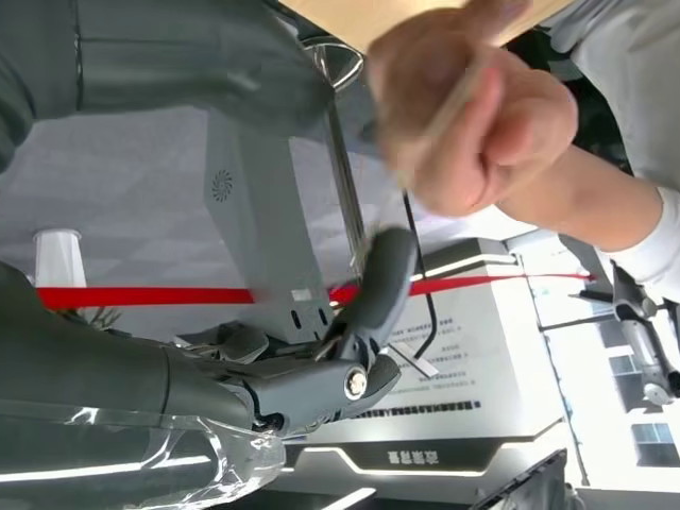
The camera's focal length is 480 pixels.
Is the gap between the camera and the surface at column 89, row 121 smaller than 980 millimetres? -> no
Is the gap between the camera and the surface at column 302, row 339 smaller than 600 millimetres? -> no
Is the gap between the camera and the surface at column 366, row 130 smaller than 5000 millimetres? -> yes
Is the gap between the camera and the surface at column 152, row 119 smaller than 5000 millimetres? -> yes
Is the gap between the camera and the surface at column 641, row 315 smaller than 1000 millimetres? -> no
